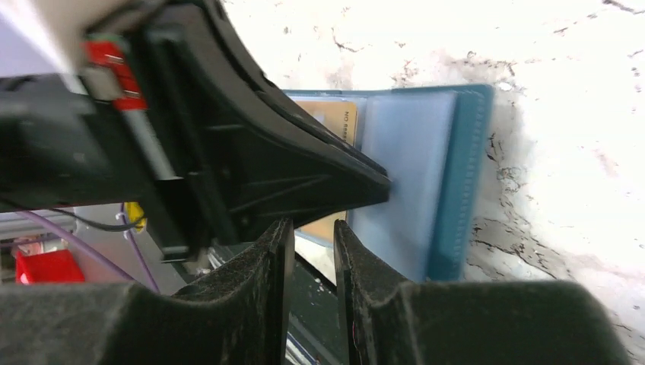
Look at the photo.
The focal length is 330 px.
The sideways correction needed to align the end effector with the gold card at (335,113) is 1.2 cm to the right.
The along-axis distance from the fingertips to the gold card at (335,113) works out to 8.1 cm.
